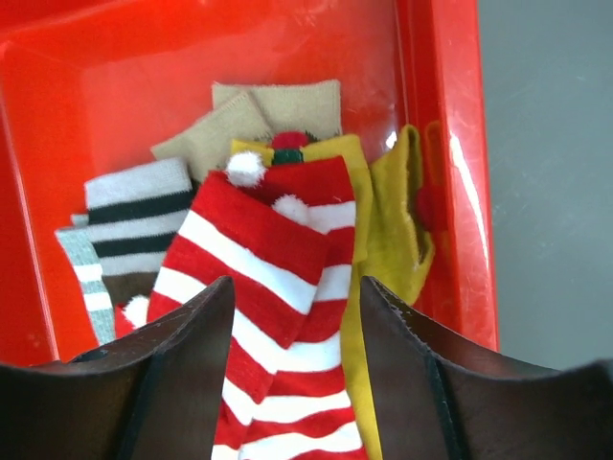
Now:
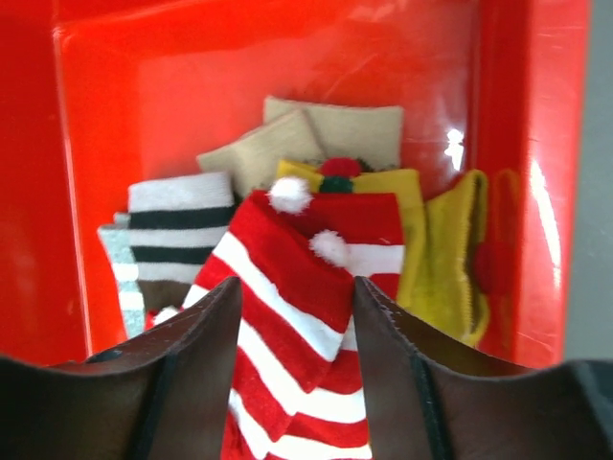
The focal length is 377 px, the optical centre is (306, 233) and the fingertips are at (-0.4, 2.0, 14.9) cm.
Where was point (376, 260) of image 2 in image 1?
[333, 217]
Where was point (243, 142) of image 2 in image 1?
[195, 128]
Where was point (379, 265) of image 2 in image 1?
[336, 222]
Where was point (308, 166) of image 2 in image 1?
[260, 142]
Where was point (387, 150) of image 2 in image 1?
[329, 121]
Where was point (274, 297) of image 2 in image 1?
[246, 263]
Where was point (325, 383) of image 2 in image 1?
[300, 336]
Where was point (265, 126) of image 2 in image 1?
[215, 110]
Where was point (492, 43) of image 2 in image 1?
[410, 15]
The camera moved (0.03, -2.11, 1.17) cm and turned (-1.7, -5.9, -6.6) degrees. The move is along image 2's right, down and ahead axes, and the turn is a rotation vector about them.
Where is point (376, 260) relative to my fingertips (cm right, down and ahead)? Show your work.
In image 1: (333, 217)
Lens distortion: small
With the camera's turn undone = (333, 217) rotated by (1.7, 5.9, 6.6) degrees = (375, 211)
Parallax in y = 211 - 260 = -49 px
Pixels from centre = 211 - 233 = -22 px
Depth = (focal length × move down - pixels from centre × move ahead) / parallax = (377 × (-2.11) - (-22) × 1.17) / (-49) = (-795.47 - (-25.74)) / (-49) = -769.73 / (-49) = 15.7 cm
Right of the camera = (x - centre x) × depth / focal length = (376 - 306) × 15.7 / 377 = 2.9 cm
Down from the camera = (y - centre y) × depth / focal length = (260 - 233) × 15.7 / 377 = 1.1 cm
From the fingertips = (right, down, depth) - fingertips = (2.9, 1.1, 15.7) - (-0.4, 2.0, 14.9) = (3.3, -0.9, 0.8) cm
Between the fingers? maybe
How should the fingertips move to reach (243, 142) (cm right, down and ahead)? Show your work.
In image 1: (195, 128)
Lens distortion: small
With the camera's turn undone = (195, 128) rotated by (1.7, 5.9, 6.6) degrees = (248, 109)
Parallax in y = 109 - 142 = -33 px
Pixels from centre = 109 - 233 = -124 px
Depth = (focal length × move down - pixels from centre × move ahead) / parallax = (377 × (-2.11) - (-124) × 1.17) / (-33) = (-795.47 - (-145.08)) / (-33) = -650.39 / (-33) = 19.7 cm
Right of the camera = (x - centre x) × depth / focal length = (243 - 306) × 19.7 / 377 = -3.3 cm
Down from the camera = (y - centre y) × depth / focal length = (142 - 233) × 19.7 / 377 = -4.8 cm
From the fingertips = (right, down, depth) - fingertips = (-3.3, -4.8, 19.7) - (-0.4, 2.0, 14.9) = (-2.9, -6.8, 4.8) cm
Between the fingers? no
